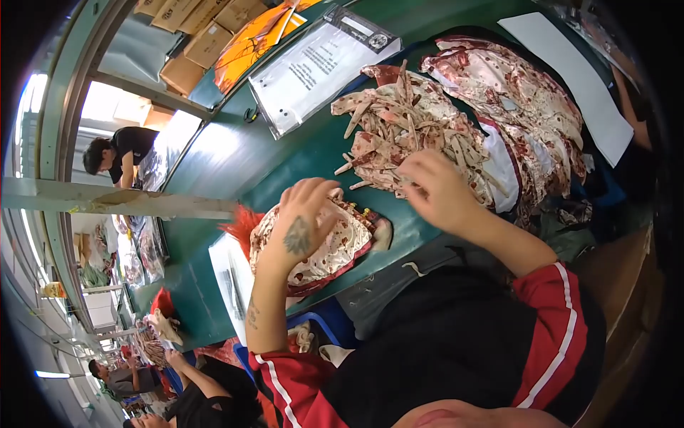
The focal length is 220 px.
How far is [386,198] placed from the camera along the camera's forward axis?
0.45 meters

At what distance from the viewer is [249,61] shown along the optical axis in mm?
608

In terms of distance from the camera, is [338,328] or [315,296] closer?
[315,296]

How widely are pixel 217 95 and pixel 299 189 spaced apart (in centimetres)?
67.9

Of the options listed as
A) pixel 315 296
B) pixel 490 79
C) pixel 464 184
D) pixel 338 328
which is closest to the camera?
pixel 464 184

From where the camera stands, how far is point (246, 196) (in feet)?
1.90

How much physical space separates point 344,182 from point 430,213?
234 millimetres

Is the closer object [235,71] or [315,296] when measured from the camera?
[315,296]

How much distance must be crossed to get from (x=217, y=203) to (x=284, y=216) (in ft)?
0.92

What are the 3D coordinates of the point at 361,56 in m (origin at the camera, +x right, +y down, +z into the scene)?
(0.063, -0.407, 0.437)

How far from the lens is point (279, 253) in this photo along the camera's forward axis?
1.004ft

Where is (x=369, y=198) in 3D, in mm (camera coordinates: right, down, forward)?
(70, -44, 455)

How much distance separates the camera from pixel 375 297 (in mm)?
504

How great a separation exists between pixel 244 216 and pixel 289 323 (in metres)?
0.37

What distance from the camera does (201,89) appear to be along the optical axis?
0.73m

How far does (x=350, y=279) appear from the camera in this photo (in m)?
0.46

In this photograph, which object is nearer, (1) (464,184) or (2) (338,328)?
(1) (464,184)

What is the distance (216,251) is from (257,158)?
0.31 m

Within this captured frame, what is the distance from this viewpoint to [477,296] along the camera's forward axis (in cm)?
34.0

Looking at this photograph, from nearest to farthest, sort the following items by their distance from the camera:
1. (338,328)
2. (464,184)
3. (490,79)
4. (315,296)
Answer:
(464,184)
(490,79)
(315,296)
(338,328)

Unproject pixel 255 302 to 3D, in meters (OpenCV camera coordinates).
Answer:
(-0.131, 0.135, 0.323)

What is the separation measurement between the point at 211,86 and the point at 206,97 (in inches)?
2.24

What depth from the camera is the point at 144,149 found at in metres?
0.93
